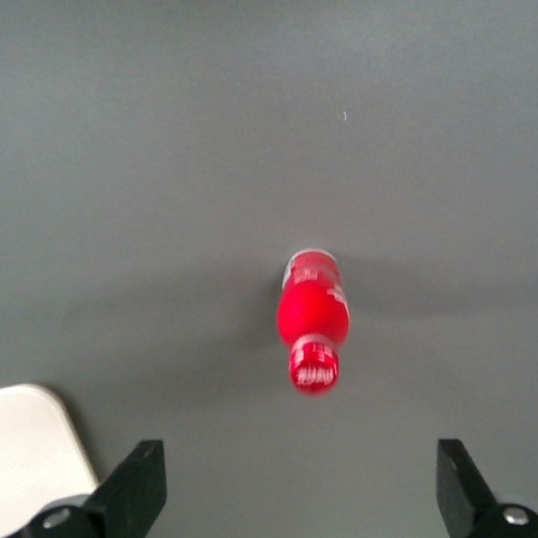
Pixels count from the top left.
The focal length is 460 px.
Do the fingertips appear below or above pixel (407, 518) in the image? Above
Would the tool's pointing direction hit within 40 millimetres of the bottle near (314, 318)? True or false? True
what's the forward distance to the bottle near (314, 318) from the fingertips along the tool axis 5.3 inches
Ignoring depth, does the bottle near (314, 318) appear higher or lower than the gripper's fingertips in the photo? Higher
